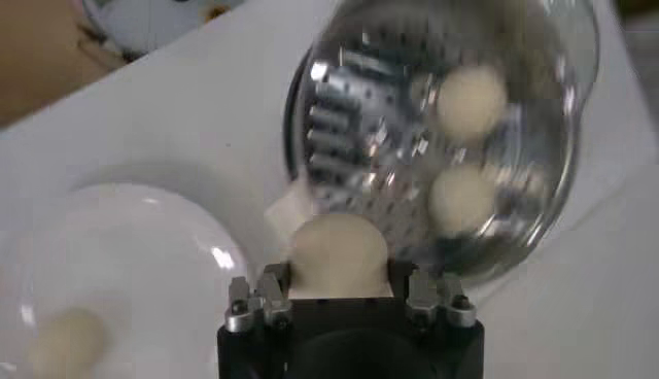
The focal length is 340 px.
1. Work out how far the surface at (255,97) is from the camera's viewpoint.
47.5 centimetres.
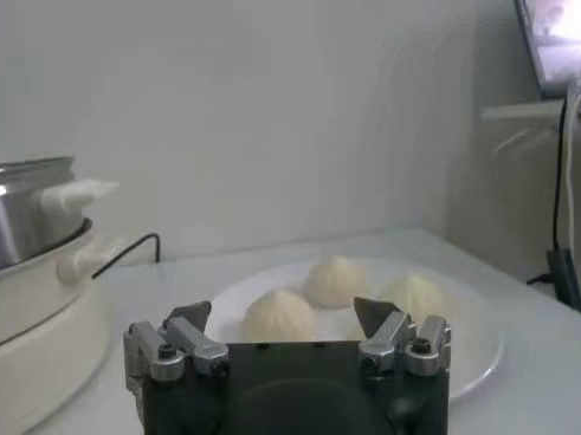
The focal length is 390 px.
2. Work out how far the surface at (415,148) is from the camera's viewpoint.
76.9 centimetres.
